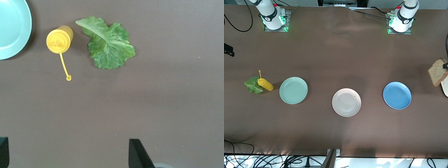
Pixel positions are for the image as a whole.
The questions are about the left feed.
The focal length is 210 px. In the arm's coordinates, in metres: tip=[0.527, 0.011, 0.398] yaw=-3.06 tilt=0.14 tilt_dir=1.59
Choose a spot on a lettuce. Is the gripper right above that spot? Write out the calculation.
Lettuce: at (109, 42)
Spot straight below the gripper: (79, 53)
Error right in the picture ≈ 0.076 m
Error up in the picture ≈ 0.030 m
Picture right, in the arm's axes = (cos(yaw), sin(yaw)) = (cos(-3.06), sin(-3.06)) = (-0.997, -0.082)
Picture up, in the arm's axes = (-sin(yaw), cos(yaw)) = (0.082, -0.997)
Move = error right × picture right + error up × picture up = 0.076 × (-0.997, -0.082) + 0.030 × (0.082, -0.997) = (-0.073, -0.036) m
New position = tip + move = (0.527, 0.011) + (-0.073, -0.036) = (0.454, -0.025) m
Distance to move = √((-0.073)² + (-0.036)²) = 0.081 m
Lined up (within 0.02 m)? 0.081 ≥ 0.02, so no
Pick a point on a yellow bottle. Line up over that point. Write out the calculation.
Yellow bottle: at (58, 40)
Spot straight below the gripper: (79, 53)
Error right in the picture ≈ -0.036 m
Error up in the picture ≈ 0.052 m
Picture right, in the arm's axes = (cos(yaw), sin(yaw)) = (cos(-3.06), sin(-3.06)) = (-0.997, -0.082)
Picture up, in the arm's axes = (-sin(yaw), cos(yaw)) = (0.082, -0.997)
Move = error right × picture right + error up × picture up = -0.036 × (-0.997, -0.082) + 0.052 × (0.082, -0.997) = (0.040, -0.049) m
New position = tip + move = (0.527, 0.011) + (0.040, -0.049) = (0.567, -0.038) m
Distance to move = √(0.040² + (-0.049)²) = 0.063 m
Already lined up (within 0.02 m)? 0.063 ≥ 0.02, so no
